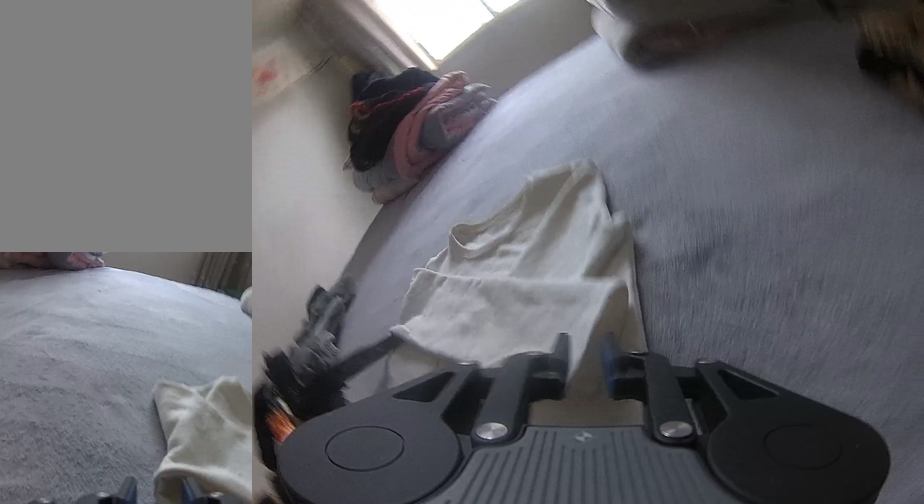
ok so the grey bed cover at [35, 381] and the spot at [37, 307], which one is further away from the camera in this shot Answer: The spot at [37, 307].
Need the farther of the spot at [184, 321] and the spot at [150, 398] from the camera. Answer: The spot at [184, 321].
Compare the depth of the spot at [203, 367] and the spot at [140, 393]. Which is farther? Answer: The spot at [203, 367].
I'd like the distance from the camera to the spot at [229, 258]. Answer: Approximately 2.028 m.
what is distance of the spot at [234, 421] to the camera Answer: Approximately 0.256 m.
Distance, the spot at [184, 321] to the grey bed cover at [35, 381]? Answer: Approximately 0.426 m.
